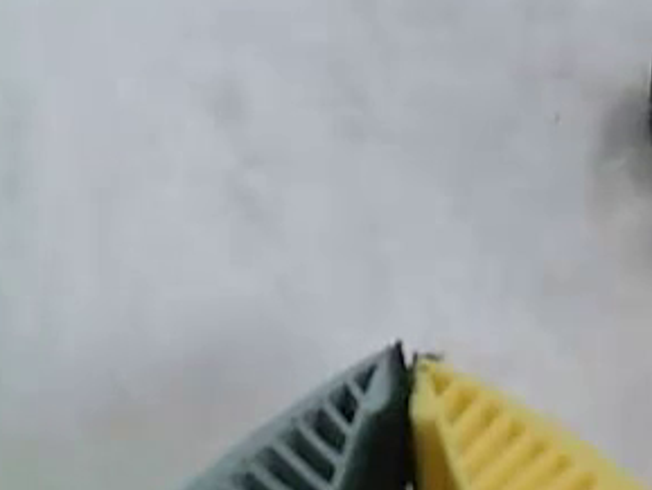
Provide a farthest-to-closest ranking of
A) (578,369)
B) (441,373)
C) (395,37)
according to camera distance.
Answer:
(395,37)
(578,369)
(441,373)

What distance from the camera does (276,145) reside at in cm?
19.7

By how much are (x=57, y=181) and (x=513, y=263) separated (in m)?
0.09

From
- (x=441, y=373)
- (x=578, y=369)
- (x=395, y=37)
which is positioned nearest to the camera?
(x=441, y=373)

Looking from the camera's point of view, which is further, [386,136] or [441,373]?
[386,136]

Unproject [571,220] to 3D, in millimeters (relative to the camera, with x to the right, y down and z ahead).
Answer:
(44, -4, 179)

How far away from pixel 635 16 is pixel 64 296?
0.12 metres

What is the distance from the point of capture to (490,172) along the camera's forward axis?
7.33 inches

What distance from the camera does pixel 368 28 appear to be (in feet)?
0.67

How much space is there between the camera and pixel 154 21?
0.21 metres

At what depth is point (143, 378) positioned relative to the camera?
18.5 centimetres

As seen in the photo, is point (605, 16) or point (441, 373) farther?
point (605, 16)

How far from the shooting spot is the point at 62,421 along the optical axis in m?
0.18

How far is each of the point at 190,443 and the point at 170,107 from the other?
0.07 meters

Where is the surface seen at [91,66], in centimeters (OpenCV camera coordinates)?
(-4.7, -3.6, 21.2)

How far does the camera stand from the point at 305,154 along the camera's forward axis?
0.20m

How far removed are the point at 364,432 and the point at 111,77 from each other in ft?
0.39

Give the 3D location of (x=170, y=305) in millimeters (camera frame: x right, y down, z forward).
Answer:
(-27, 11, 189)

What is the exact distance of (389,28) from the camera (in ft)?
0.66

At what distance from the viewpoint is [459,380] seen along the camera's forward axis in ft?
0.41

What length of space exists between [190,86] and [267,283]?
4.5 centimetres

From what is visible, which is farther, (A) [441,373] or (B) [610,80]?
(B) [610,80]

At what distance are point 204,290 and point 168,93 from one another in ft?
0.14
